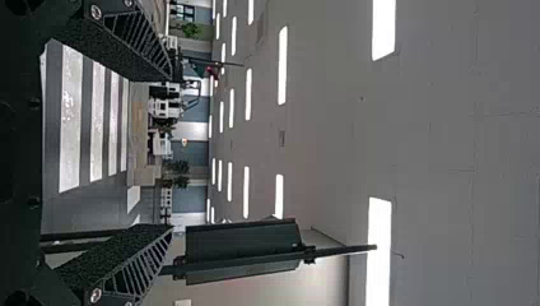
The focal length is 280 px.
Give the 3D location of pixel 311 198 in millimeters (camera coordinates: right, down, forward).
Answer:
(461, 578, 3449)

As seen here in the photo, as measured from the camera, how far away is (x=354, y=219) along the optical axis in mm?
2567

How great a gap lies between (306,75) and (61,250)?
3.129 meters

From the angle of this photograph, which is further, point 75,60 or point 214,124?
point 214,124

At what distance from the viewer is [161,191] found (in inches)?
561.60

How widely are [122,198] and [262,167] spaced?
9.722 ft

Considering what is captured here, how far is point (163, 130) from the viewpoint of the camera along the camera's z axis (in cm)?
920.2

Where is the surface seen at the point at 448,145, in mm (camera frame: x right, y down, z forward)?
(1056, -35, 1662)

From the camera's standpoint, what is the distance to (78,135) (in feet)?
10.262

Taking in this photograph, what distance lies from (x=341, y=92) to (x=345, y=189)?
98.7 cm

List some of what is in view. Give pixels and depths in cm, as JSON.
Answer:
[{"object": "dark panel", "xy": [242, 251], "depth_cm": 167.0}]

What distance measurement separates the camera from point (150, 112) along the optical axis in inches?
346.09

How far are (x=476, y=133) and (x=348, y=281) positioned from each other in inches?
71.14

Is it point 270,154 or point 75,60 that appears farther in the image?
point 270,154

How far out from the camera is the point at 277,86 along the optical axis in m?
4.904

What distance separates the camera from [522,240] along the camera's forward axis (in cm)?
128.8

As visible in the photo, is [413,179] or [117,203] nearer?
[413,179]

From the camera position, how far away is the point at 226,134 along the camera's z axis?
10.095m
